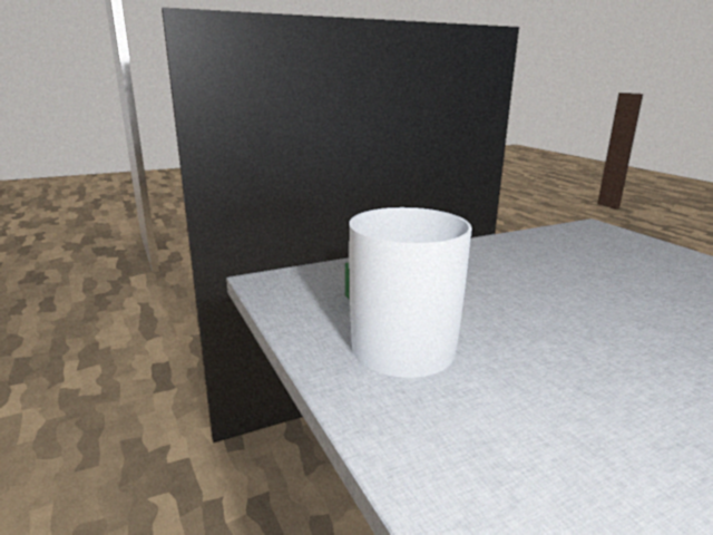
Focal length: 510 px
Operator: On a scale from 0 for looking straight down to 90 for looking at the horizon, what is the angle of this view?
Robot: 68 deg
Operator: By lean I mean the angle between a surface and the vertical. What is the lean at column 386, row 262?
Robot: 0 deg
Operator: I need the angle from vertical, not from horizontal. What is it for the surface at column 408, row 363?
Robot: 3 deg
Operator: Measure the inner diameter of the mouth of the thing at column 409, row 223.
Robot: 13.4 centimeters
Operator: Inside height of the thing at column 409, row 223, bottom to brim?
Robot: 15.7 centimeters
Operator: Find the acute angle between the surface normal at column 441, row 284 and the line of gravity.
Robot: 89 deg
